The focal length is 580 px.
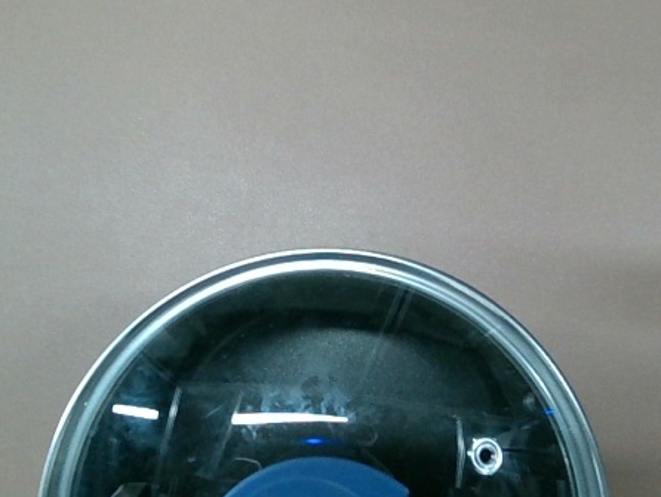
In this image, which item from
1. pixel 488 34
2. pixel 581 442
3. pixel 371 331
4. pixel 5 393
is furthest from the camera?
pixel 488 34

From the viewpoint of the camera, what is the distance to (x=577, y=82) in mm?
279

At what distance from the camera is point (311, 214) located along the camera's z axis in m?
0.270

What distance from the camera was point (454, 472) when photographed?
0.646 ft

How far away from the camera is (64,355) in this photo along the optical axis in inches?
10.31

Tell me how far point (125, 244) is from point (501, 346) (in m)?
0.177

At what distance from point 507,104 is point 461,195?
0.163 ft

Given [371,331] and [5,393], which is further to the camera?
[5,393]

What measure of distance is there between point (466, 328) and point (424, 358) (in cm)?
2.2

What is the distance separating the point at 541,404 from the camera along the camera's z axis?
7.16 inches

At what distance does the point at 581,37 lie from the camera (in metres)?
0.282

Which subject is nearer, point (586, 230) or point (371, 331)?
point (371, 331)

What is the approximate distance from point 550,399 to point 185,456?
0.118 m

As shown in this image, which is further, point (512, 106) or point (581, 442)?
point (512, 106)

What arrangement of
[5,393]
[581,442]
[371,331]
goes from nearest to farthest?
[581,442]
[371,331]
[5,393]

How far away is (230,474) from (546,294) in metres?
0.165

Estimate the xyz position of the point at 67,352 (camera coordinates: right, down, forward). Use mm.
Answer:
(-121, 48, 262)

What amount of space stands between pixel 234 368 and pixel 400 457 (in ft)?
0.217

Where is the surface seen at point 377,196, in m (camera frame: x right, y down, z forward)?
(0.022, -0.024, 0.271)

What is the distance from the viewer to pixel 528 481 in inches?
7.30

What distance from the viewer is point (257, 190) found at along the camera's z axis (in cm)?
27.2

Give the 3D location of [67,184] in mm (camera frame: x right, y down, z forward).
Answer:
(-124, -30, 274)

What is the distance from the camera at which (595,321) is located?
0.857 feet
